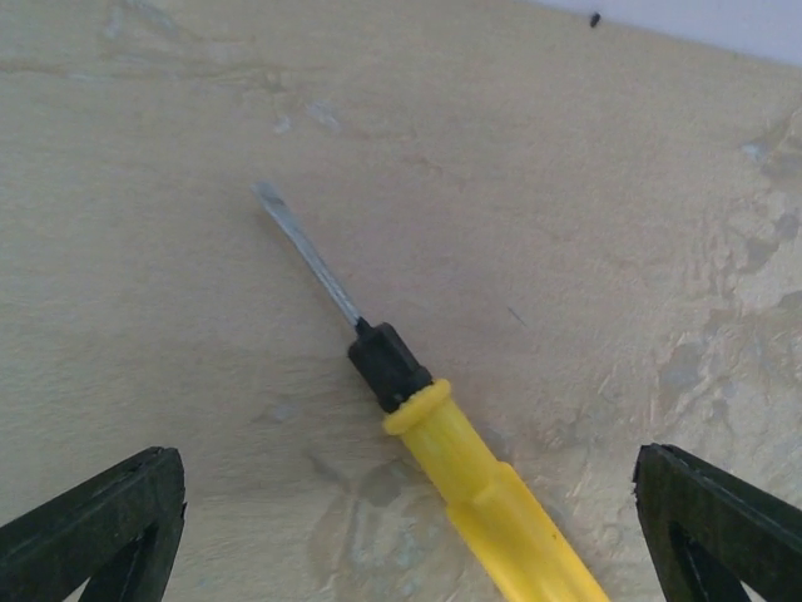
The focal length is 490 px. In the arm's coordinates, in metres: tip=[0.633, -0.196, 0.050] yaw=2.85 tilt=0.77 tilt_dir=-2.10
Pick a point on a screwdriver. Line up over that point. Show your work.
Screwdriver: at (464, 468)
Where the gripper would land: (385, 471)
Gap right in the image ≈ 0.017 m
Gap up in the image ≈ 0.001 m
Image right, in the arm's axes = (cos(yaw), sin(yaw)) = (cos(2.85), sin(2.85)) = (-0.958, 0.287)
Image up, in the arm's axes = (-sin(yaw), cos(yaw)) = (-0.287, -0.958)
Move = gap right × image right + gap up × image up = 0.017 × (-0.958, 0.287) + 0.001 × (-0.287, -0.958) = (-0.017, 0.004) m
Target = tip + move = (0.633, -0.196) + (-0.017, 0.004) = (0.616, -0.192) m
Distance to move = √((-0.017)² + 0.004²) = 0.017 m
Lined up before moving (within 0.02 m)? 0.017 < 0.02, so yes
